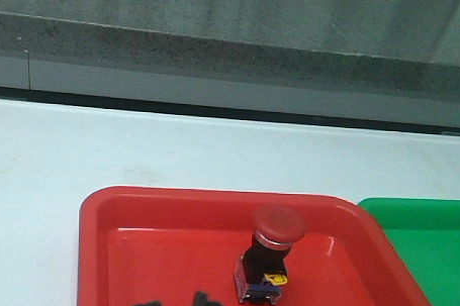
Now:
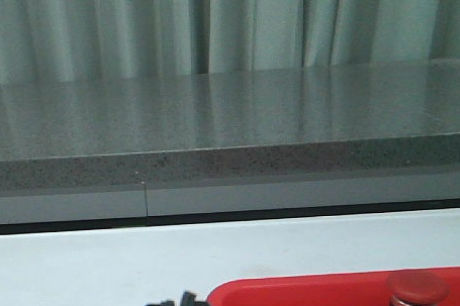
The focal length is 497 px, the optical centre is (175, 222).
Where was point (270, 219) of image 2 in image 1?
[162, 113]
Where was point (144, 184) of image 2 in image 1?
[27, 52]
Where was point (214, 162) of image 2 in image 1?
[111, 41]
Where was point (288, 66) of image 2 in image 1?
out of view
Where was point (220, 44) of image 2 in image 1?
out of view
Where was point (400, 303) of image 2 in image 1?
[262, 237]
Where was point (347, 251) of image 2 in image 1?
[229, 161]
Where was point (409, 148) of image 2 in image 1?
[308, 63]
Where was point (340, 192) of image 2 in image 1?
[235, 96]
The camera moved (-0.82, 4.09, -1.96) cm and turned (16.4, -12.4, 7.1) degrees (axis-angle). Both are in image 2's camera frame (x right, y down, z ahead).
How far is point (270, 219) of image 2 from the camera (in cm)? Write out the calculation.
Same point in image 1: (162, 113)
Lens distortion: small
With the camera's turn undone = (162, 113) rotated by (-16.4, 12.4, -7.1) degrees = (266, 252)
Shift in y = 252 - 219 = 33 px
Pixels from centre = 252 - 222 = 30 px
Depth = (focal length × move down - pixels from centre × move ahead) / shift = (497 × 4.09 - 30 × (-1.96)) / 33 = (2032.73 - (-58.8)) / 33 = 2091.53 / 33 = 63.4 cm
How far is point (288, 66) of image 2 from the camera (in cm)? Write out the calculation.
Same point in image 1: out of view, so can't triangulate
Estimated depth ≈ 105.6 cm
